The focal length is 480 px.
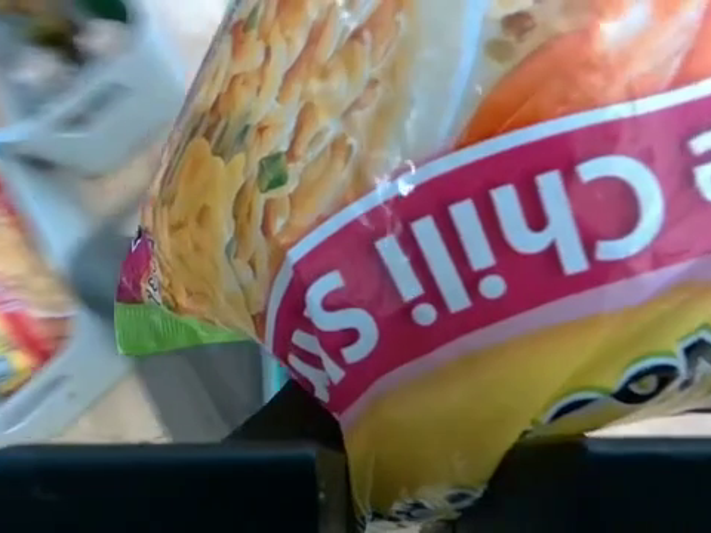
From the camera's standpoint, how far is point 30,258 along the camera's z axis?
0.957ft

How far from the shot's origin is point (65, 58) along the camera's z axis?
38.4 cm

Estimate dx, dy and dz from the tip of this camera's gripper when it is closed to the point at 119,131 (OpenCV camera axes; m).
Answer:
(-0.185, -0.120, 0.245)

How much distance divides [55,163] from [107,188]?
4.1 cm

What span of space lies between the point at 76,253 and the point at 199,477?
330 mm

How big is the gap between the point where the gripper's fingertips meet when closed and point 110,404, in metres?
0.301

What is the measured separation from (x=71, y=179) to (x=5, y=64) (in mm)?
102

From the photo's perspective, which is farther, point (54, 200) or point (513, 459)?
point (54, 200)

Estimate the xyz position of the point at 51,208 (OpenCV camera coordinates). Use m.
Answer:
(-0.212, -0.041, 0.325)

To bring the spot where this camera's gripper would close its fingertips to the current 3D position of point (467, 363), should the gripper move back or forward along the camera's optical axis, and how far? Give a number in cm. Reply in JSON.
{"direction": "back", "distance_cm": 5.5}

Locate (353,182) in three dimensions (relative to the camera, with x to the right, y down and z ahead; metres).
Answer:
(0.000, -0.010, 0.056)

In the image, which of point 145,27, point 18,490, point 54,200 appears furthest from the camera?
point 54,200

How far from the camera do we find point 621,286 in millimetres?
51

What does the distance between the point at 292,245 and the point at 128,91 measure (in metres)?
0.332

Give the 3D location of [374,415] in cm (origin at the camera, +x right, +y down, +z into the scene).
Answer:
(0.2, 1.8, 5.9)

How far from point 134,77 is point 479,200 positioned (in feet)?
1.120

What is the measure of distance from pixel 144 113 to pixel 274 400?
0.349 m

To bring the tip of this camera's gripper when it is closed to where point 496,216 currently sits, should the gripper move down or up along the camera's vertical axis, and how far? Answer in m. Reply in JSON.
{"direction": "up", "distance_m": 0.023}

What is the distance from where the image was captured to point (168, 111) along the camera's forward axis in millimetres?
367

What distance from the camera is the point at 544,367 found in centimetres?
5.2

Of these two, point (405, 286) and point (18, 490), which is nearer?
point (18, 490)

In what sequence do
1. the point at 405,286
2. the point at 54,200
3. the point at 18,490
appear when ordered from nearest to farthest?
the point at 18,490 < the point at 405,286 < the point at 54,200

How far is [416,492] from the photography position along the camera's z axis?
6.0 cm

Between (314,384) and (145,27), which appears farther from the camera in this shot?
(145,27)

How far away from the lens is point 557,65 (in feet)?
0.170

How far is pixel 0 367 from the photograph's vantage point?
324mm

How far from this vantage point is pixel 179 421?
321 millimetres
